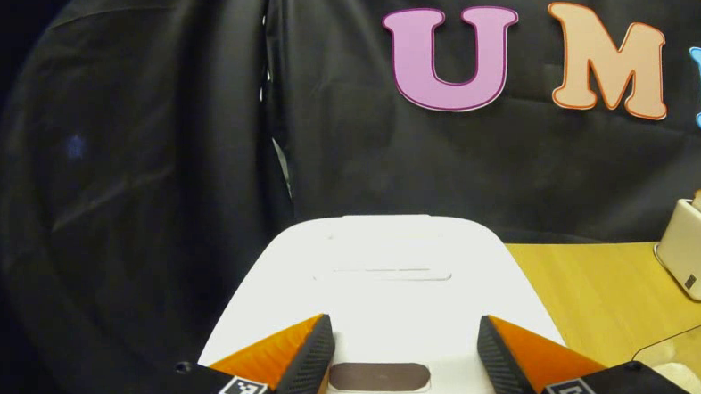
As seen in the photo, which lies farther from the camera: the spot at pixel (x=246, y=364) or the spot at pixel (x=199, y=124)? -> The spot at pixel (x=199, y=124)
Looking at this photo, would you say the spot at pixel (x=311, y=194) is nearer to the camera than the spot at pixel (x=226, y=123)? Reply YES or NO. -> NO
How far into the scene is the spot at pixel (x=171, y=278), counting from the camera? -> 479 mm
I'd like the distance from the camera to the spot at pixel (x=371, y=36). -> 571 mm
